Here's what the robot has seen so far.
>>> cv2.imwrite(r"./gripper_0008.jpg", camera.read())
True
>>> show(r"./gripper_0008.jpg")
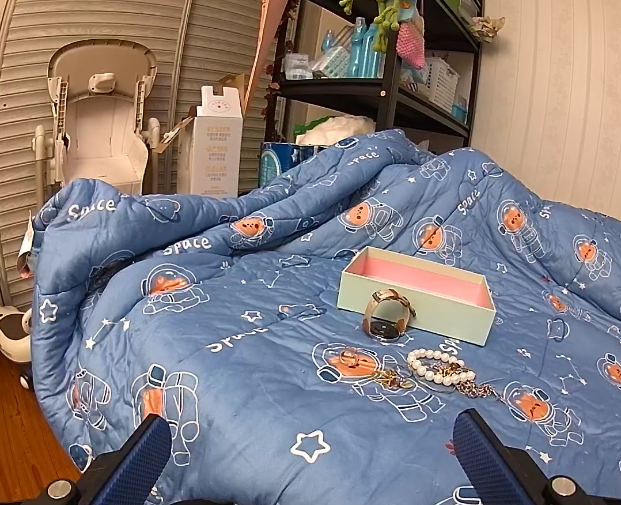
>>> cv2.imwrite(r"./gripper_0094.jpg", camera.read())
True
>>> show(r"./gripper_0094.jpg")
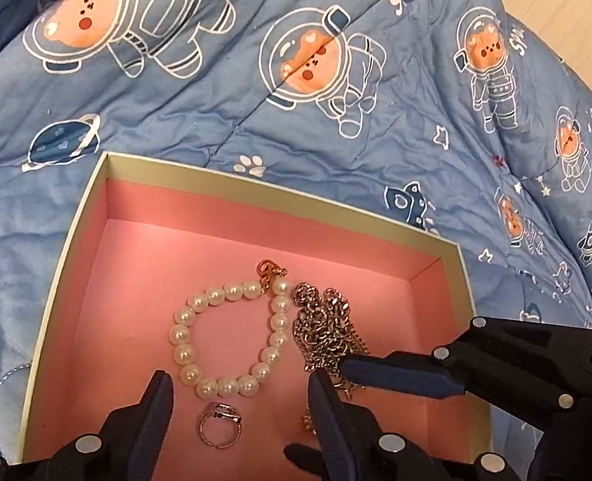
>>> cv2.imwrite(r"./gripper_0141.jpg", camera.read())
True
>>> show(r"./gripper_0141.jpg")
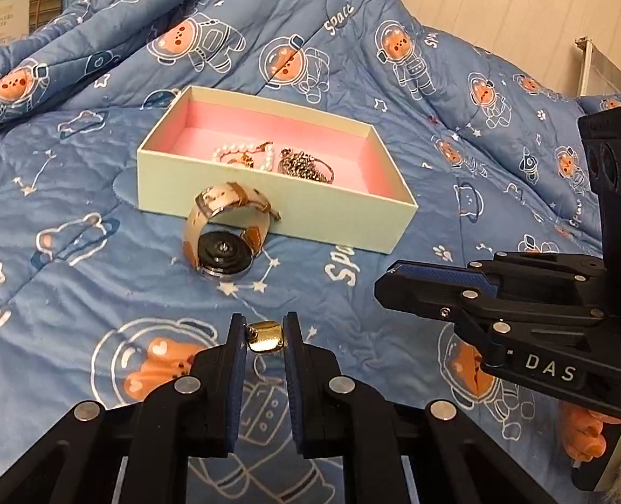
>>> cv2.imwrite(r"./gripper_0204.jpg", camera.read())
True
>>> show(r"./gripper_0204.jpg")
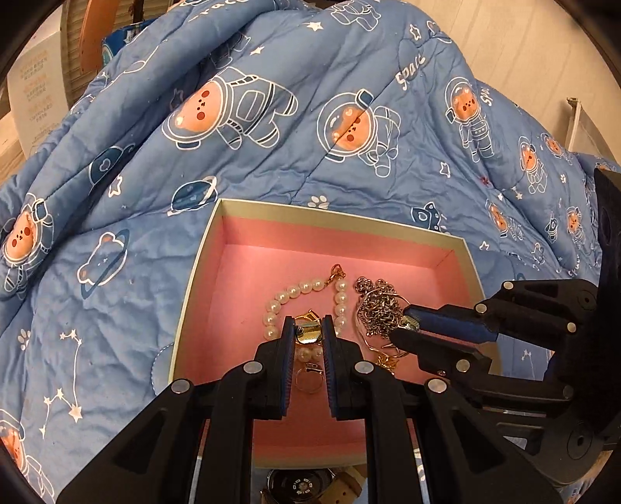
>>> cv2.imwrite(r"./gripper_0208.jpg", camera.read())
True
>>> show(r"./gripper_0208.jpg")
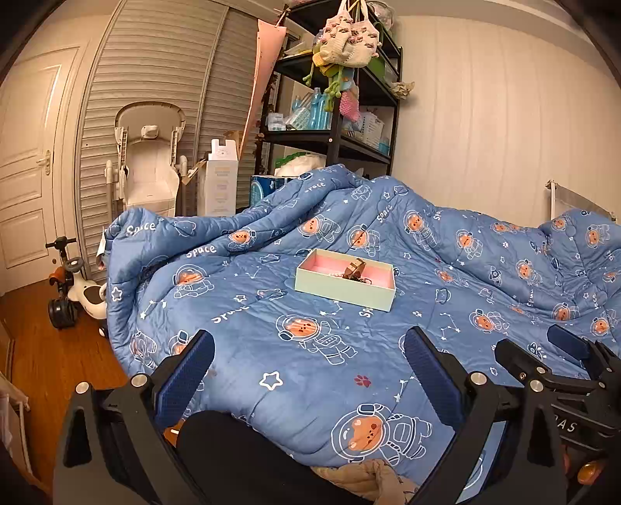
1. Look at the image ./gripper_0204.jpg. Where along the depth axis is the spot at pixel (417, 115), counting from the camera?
23.1 cm
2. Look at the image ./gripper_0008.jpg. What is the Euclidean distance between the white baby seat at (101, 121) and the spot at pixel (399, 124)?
135.1 cm
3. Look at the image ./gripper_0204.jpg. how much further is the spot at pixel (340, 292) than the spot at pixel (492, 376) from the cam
9.7 cm
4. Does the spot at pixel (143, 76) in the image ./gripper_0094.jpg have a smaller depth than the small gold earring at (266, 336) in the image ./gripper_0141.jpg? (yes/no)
No
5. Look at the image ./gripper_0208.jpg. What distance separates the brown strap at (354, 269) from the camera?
50.6 cm
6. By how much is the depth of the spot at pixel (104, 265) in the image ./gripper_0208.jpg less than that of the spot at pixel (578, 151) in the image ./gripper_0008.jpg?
78.6 cm
